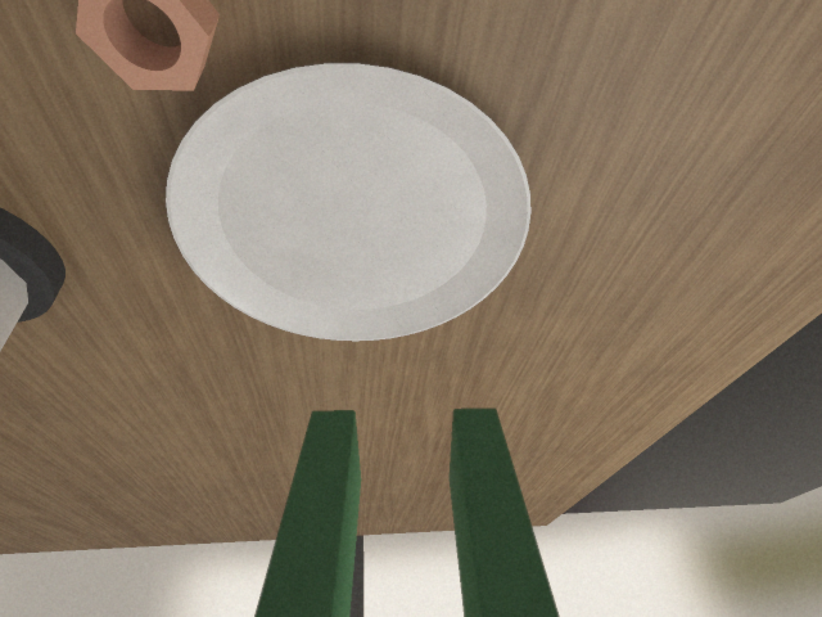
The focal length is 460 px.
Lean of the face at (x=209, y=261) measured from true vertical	60°
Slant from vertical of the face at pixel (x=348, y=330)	59°
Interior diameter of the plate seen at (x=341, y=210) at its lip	18.5 centimetres
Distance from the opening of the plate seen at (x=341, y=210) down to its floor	1.1 centimetres
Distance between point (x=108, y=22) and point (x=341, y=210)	12.0 centimetres
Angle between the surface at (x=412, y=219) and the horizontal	0°
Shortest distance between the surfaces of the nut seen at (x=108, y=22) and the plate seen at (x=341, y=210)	0.9 centimetres
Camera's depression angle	38°
